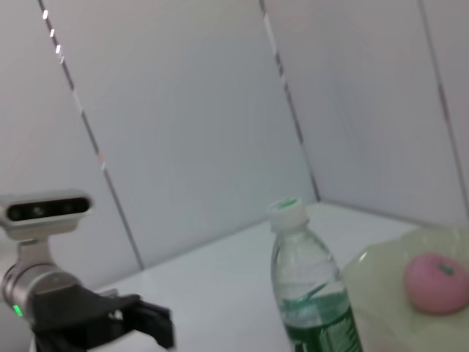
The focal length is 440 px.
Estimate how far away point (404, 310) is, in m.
0.466
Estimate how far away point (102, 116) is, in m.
0.826
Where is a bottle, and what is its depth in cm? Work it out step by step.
Pixel: (311, 292)
Edge pixels: (274, 289), (340, 271)
Span in pixels = √((340 − 274)² + (289 − 271)²) = 68 px
Physical span ≈ 5.6 cm
Distance from the camera = focal length × physical span / span in pixels = 440 × 5.6 / 68 = 36.2 cm
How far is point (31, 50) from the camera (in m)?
0.775
